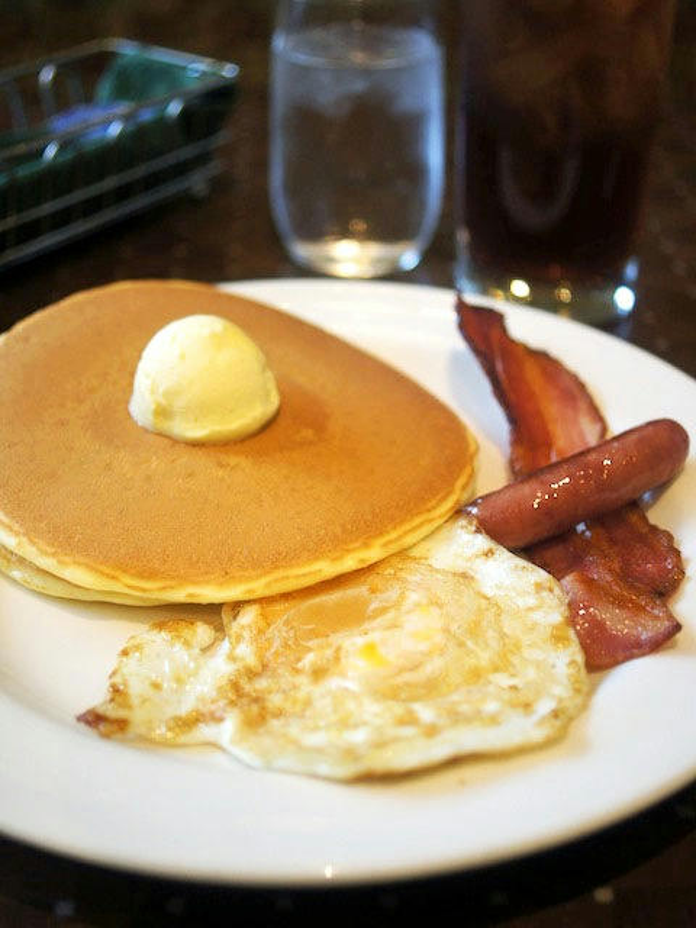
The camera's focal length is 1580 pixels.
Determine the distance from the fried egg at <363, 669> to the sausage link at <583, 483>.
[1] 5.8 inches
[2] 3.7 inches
[2]
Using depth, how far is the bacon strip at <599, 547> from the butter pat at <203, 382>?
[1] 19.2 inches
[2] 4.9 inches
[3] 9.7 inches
[2]
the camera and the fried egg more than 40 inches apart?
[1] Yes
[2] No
[2]
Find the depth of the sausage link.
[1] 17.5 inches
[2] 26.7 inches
[1]
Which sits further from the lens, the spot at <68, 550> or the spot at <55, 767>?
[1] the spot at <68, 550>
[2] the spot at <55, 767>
[1]
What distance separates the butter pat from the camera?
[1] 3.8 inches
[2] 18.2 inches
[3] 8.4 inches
[2]
